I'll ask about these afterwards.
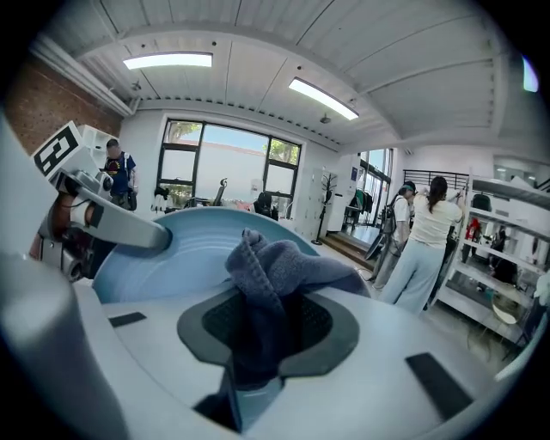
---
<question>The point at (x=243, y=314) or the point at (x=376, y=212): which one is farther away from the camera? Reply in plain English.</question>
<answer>Given the point at (x=243, y=314) and the point at (x=376, y=212), the farther one from the lens is the point at (x=376, y=212).</answer>
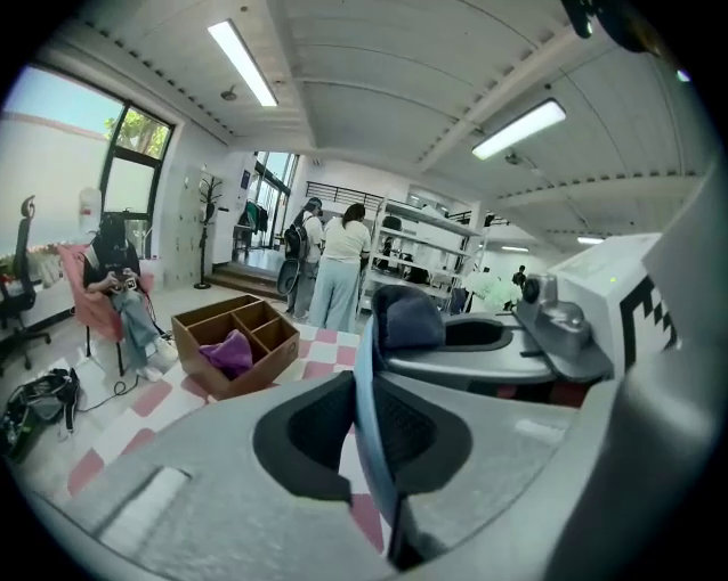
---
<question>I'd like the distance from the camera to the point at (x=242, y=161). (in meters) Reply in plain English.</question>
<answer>From the viewpoint of this photo, the point at (x=242, y=161) is 2.88 m away.</answer>
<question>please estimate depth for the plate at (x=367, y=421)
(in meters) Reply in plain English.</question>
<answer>The distance from the camera to the plate at (x=367, y=421) is 0.08 m.</answer>
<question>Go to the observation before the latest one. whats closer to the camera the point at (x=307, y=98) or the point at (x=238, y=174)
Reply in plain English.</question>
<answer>Out of the point at (x=307, y=98) and the point at (x=238, y=174), closest to the camera is the point at (x=307, y=98).</answer>
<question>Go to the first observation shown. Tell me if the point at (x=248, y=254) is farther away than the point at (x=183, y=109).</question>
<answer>No.</answer>
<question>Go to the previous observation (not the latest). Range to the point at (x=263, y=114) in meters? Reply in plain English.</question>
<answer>The camera depth at the point at (x=263, y=114) is 2.65 m.</answer>
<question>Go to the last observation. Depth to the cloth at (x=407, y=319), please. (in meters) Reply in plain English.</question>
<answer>The cloth at (x=407, y=319) has a depth from the camera of 0.11 m.</answer>
